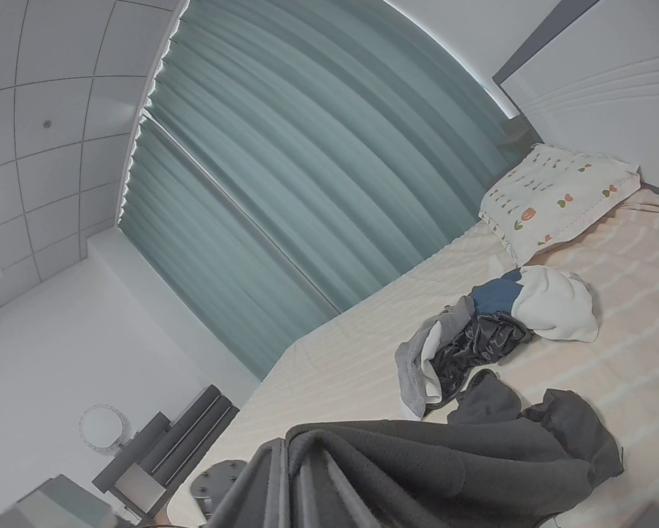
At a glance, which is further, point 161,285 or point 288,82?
point 161,285

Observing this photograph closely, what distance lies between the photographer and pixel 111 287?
2536 millimetres

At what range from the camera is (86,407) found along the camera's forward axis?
1.714 meters

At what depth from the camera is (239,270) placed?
7.631 ft

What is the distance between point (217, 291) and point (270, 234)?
100.9cm

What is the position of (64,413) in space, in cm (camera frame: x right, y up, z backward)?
(-268.7, -145.1, -150.9)

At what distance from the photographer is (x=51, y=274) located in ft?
6.790

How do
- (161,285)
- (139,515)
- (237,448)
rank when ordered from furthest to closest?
1. (161,285)
2. (139,515)
3. (237,448)

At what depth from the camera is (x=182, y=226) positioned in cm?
234.8

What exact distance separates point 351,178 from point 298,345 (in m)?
1.198

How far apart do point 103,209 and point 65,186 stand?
2.425ft

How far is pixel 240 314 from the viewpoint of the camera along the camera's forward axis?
2585 millimetres

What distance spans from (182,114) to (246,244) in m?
1.247

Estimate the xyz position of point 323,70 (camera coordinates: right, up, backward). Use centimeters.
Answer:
(0.7, 118.5, -143.8)

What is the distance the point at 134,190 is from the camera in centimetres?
237.4

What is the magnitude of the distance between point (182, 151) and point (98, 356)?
240.5 cm

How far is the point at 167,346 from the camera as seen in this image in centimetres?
255.7

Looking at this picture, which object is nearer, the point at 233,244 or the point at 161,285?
the point at 233,244

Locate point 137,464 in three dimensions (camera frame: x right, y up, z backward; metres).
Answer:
(-1.801, -1.893, -1.597)

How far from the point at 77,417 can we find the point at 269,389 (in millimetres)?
2374

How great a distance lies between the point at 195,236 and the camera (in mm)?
2343

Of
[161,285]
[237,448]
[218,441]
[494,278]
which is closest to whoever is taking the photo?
[494,278]

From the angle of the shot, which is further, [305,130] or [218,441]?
[305,130]
